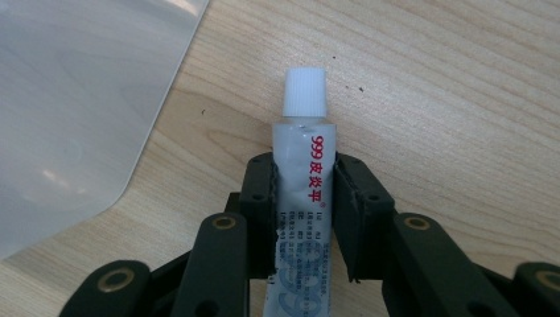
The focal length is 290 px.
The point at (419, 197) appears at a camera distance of 11.2 centimetres.
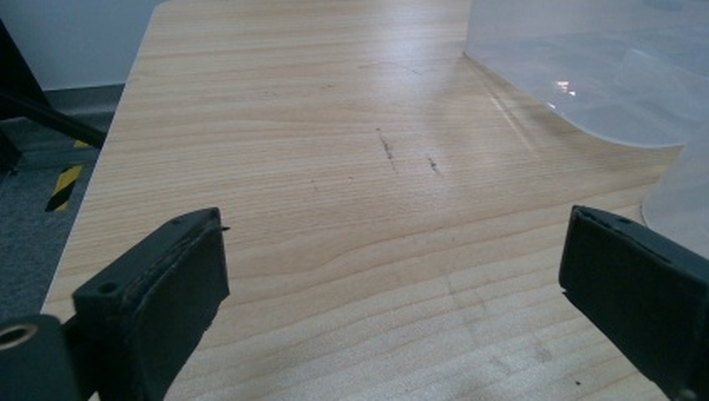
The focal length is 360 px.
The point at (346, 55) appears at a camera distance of 30.9 centimetres.
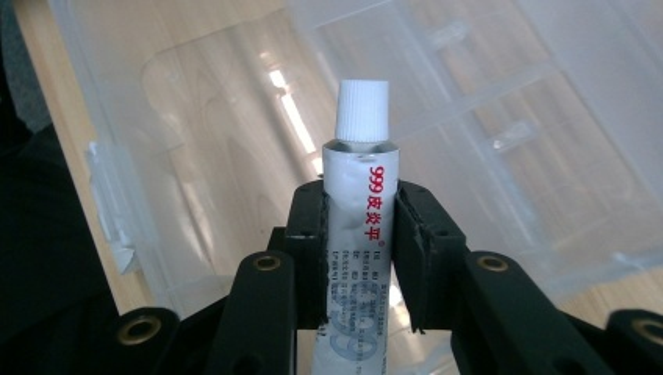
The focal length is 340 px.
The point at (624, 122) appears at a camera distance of 31.6 centimetres.
